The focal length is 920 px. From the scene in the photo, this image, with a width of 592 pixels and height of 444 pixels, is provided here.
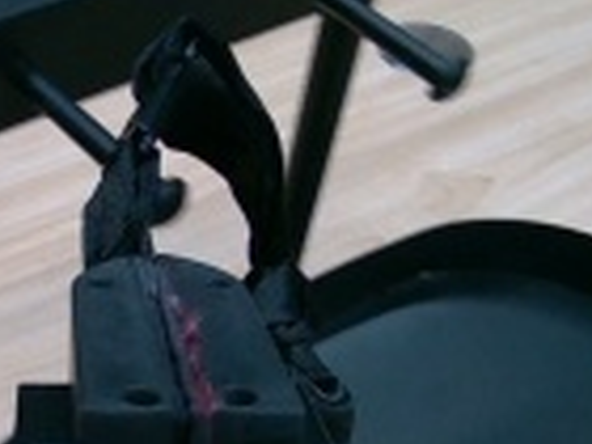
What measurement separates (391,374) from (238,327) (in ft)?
0.881

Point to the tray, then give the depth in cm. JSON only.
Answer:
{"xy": [534, 412], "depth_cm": 35.8}

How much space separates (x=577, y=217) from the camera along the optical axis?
438 millimetres

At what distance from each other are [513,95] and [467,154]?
0.183 feet

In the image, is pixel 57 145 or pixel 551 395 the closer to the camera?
pixel 551 395

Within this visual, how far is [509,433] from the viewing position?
34.9cm

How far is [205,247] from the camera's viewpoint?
0.391 metres

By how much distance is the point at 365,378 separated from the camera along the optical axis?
0.354 meters

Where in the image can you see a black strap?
[200, 137]

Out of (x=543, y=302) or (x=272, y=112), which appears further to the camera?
(x=272, y=112)

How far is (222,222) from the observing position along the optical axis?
40.3 centimetres

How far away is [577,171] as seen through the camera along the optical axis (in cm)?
46.1

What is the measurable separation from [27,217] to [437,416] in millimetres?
183

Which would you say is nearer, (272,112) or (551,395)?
(551,395)

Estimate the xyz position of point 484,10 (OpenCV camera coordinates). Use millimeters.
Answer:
(96, -113, 546)

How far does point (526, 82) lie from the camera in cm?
50.5

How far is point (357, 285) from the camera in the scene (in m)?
0.367

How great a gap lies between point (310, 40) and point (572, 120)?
132 mm

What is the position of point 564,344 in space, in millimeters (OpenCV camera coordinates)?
(98, 48, 383)
